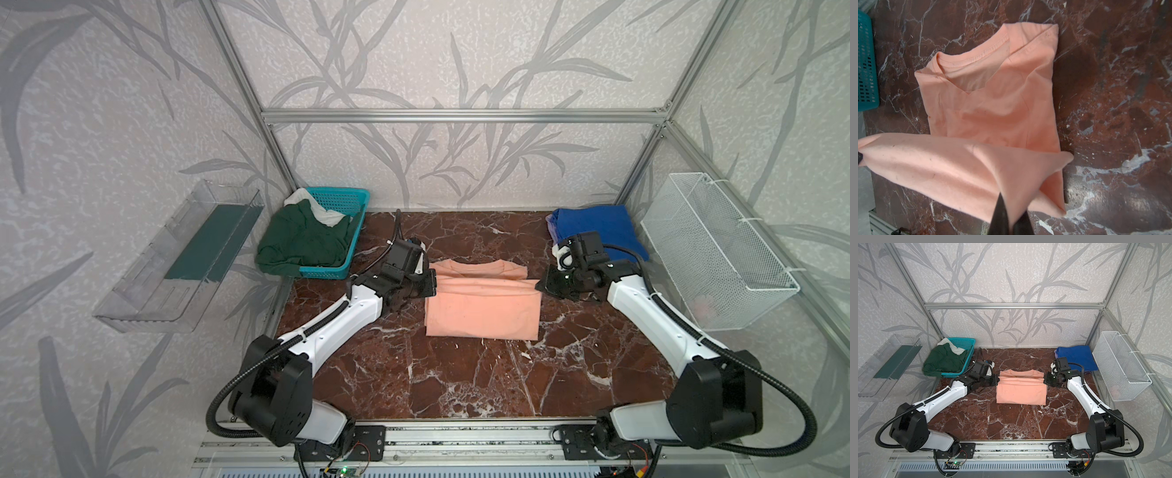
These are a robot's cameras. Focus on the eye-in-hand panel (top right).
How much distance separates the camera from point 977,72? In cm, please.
27.1 centimeters
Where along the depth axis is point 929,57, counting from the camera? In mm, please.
333 millimeters
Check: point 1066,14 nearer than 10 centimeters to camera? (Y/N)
N
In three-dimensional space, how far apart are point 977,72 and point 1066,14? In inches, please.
6.6 inches
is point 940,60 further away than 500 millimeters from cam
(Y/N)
N
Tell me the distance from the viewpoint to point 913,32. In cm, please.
35.3 centimeters
